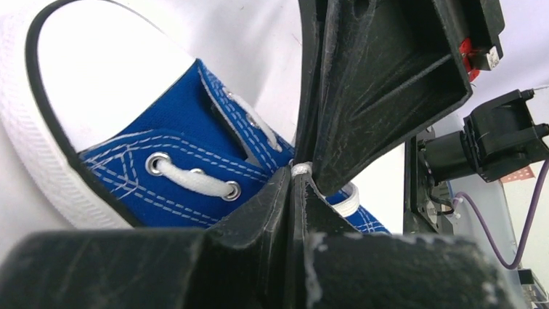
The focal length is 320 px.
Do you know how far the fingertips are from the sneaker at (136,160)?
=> About 3 inches.
